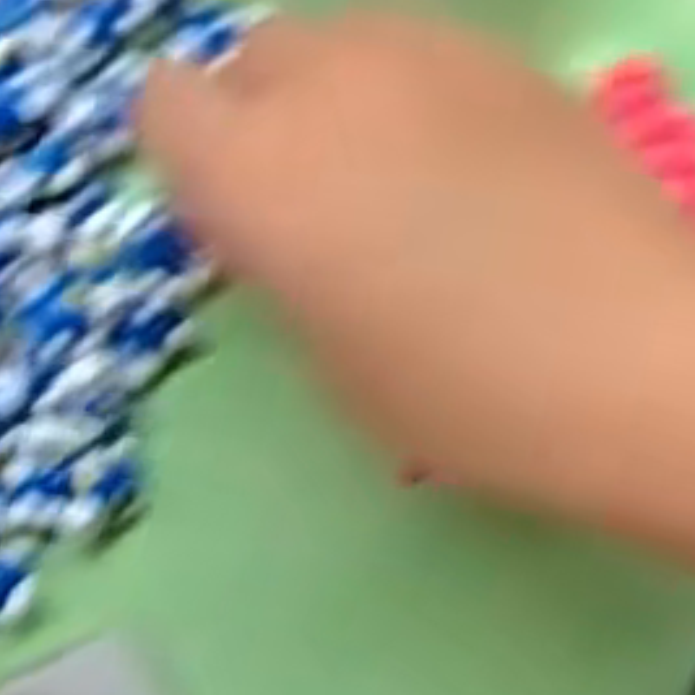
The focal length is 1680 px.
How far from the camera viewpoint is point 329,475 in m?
0.36

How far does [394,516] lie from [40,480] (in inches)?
2.97

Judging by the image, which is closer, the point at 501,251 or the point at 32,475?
the point at 501,251

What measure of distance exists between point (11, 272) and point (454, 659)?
0.12m

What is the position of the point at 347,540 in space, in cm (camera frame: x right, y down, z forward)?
(0.0, 4.2, 36.5)

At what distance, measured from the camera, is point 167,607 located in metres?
0.36

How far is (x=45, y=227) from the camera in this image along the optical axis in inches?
14.17

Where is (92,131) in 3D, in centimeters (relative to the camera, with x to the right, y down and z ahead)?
(-5.4, -4.6, 36.5)

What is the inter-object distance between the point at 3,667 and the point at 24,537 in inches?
1.10

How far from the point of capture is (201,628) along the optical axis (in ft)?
1.20

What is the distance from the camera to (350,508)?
36.5 cm

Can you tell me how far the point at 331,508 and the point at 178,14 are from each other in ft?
0.37

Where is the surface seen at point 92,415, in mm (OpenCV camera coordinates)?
(-53, 14, 357)

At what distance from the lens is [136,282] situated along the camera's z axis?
14.37 inches

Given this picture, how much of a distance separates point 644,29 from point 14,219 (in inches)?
5.75

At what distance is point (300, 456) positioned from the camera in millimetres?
365

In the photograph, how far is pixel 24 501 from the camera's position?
0.36m

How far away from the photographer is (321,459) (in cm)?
36.5

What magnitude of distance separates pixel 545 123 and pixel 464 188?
0.067ft
